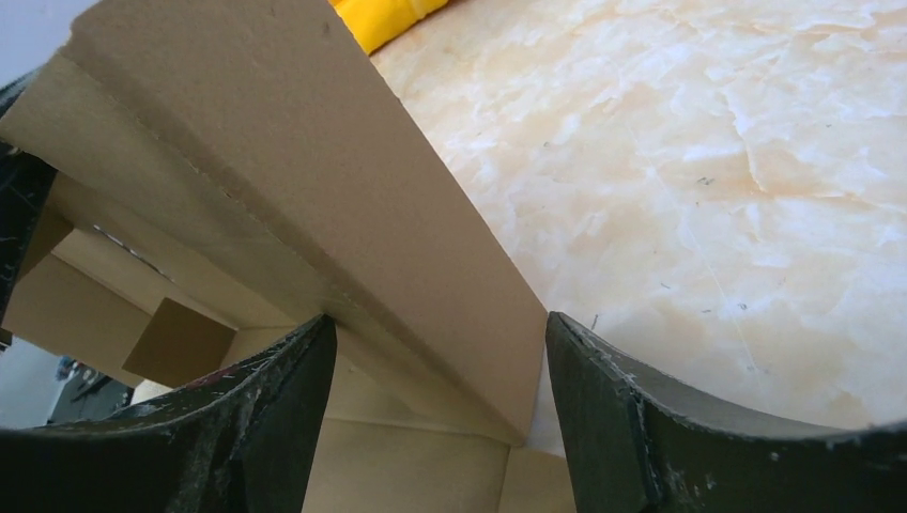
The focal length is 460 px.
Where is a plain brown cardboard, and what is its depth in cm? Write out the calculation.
Pixel: (181, 347)
Endpoints: (162, 384), (198, 312)
Span in the image = √((198 - 162)² + (384 - 312)²) = 80 px
True span ≈ 5.2 cm
Depth = focal length · true span / span in the image = 460 · 5.2 / 80 = 29.9 cm
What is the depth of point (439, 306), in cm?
13.9
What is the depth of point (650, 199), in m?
0.22
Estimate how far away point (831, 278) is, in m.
0.16
